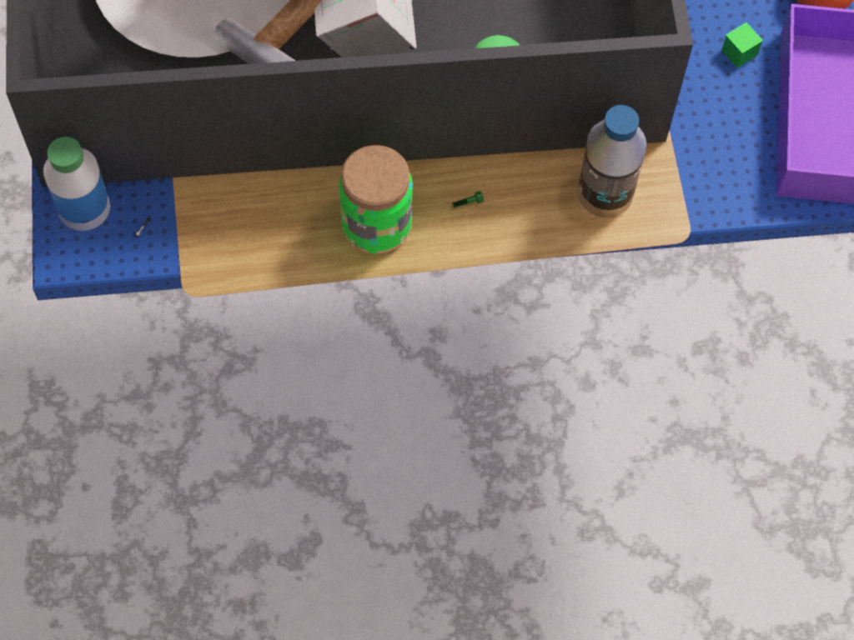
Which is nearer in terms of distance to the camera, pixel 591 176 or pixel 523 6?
pixel 591 176

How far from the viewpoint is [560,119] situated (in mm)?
1633

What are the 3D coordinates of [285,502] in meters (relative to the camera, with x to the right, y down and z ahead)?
(-0.201, 0.260, 2.488)

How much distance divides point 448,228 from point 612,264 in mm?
1036

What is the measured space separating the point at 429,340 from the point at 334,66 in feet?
3.63

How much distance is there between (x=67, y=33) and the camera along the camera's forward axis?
1.73 meters

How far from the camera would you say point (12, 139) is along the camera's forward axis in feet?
8.94

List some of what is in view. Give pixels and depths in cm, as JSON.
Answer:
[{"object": "jar", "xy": [375, 199], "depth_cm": 154.7}]

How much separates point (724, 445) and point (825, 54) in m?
0.92

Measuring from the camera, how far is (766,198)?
1.67 metres

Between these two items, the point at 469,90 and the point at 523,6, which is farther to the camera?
the point at 523,6

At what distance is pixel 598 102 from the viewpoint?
63.39 inches

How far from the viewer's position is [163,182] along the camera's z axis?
166.5 cm

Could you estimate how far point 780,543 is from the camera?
2473 mm

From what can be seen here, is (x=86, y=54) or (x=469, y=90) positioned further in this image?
(x=86, y=54)

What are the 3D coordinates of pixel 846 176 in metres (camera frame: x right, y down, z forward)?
(0.390, -0.134, 1.621)

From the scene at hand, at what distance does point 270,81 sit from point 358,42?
169 mm

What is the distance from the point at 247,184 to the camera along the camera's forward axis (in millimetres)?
1664
